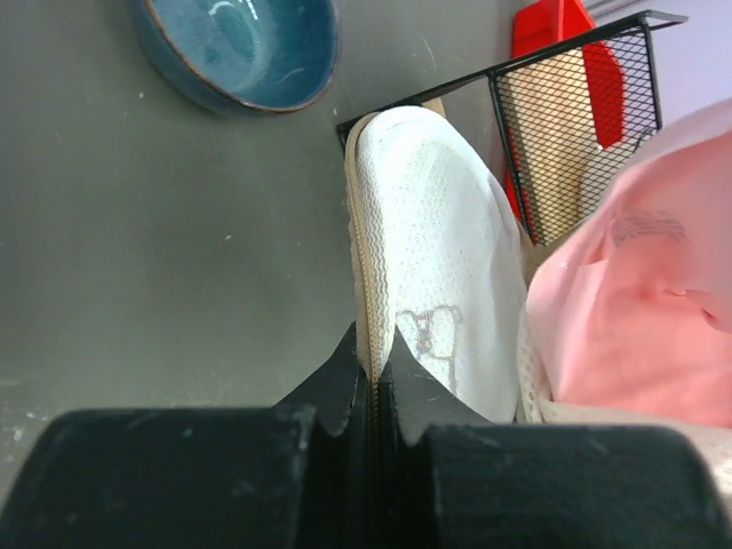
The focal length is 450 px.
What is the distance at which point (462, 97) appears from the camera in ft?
1.827

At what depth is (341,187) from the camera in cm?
40.9

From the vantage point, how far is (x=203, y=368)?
1.020ft

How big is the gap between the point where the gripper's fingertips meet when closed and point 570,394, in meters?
0.125

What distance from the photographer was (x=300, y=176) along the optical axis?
14.78 inches

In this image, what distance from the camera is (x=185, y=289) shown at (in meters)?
0.304

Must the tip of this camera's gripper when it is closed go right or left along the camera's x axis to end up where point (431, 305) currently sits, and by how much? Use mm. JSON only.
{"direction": "right", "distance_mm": 23}

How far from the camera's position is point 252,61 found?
13.24 inches

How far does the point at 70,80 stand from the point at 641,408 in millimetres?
355

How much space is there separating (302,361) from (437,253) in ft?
0.735

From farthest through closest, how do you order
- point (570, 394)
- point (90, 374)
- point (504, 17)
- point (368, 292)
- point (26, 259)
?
1. point (504, 17)
2. point (90, 374)
3. point (26, 259)
4. point (570, 394)
5. point (368, 292)

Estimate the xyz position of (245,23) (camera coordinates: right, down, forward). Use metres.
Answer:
(-0.095, -0.188, 0.331)

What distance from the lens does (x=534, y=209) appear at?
0.321 meters

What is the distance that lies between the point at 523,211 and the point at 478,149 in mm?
285

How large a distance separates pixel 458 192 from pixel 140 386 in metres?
0.230

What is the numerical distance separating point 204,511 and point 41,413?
0.282 m

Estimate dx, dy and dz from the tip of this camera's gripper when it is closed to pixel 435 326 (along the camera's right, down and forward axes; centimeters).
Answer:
(2.4, 0.1, 2.7)

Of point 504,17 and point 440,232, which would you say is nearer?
point 440,232

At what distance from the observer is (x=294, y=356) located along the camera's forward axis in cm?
36.7

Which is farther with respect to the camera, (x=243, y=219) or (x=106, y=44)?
(x=243, y=219)

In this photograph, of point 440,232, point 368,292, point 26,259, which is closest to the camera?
point 368,292

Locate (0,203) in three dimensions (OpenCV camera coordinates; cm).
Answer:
(-19.7, -3.8, 23.5)

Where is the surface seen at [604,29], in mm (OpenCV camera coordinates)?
(129, -137, 245)

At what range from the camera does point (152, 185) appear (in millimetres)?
290

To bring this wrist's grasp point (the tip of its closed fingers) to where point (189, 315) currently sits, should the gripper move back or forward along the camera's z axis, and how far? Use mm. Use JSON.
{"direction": "forward", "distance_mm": 156}

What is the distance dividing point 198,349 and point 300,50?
0.231 metres

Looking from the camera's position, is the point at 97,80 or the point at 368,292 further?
the point at 97,80
